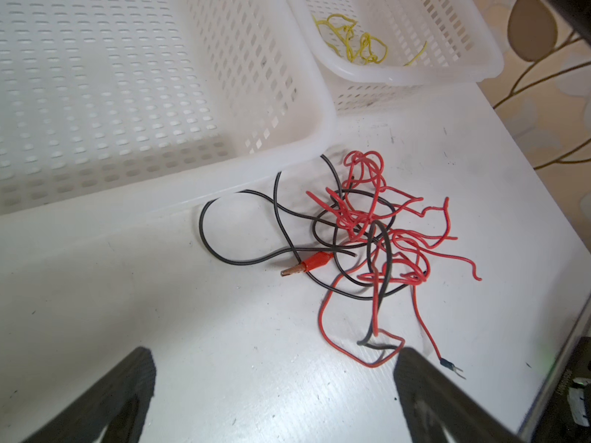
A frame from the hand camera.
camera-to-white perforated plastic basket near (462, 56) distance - 30 centimeters
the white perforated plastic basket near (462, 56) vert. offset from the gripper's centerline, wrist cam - Up 12 centimeters
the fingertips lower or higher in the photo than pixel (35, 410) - Higher
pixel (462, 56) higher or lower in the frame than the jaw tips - Higher
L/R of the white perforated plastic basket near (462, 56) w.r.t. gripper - Right
